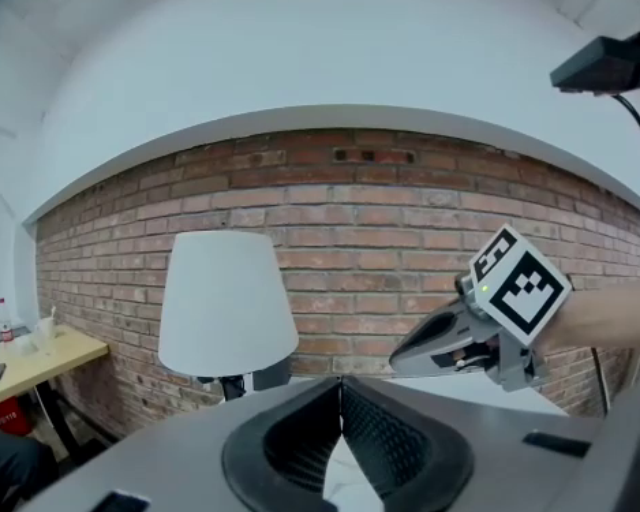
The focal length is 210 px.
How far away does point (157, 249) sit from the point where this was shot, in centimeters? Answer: 63.0 cm
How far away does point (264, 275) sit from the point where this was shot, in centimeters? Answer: 27.2 cm
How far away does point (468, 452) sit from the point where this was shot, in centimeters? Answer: 3.2 cm
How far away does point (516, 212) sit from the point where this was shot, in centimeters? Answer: 48.0 cm
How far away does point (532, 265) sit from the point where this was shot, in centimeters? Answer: 10.7 cm
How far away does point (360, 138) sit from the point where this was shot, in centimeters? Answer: 55.6 cm
